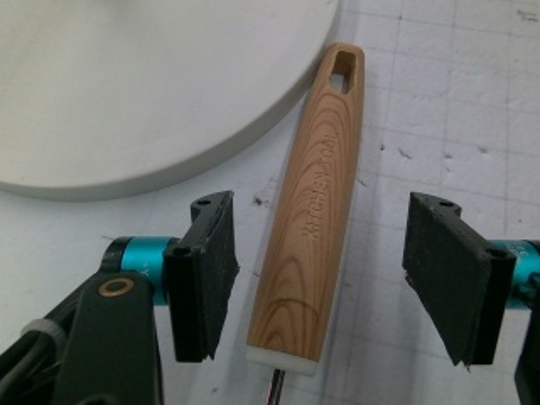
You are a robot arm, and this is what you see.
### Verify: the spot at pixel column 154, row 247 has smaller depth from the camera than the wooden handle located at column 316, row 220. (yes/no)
Yes

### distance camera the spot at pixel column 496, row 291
Approximately 6.7 centimetres

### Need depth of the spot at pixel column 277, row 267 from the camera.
Approximately 10.6 centimetres

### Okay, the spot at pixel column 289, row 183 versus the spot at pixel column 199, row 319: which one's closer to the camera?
The spot at pixel column 199, row 319

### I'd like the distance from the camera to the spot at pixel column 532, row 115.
Approximately 14.0 centimetres

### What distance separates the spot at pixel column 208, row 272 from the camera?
Approximately 7.6 centimetres

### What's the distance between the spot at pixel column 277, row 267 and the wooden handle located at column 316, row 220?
Approximately 1.9 centimetres

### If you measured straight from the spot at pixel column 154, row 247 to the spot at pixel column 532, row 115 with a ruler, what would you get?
Approximately 14.9 centimetres

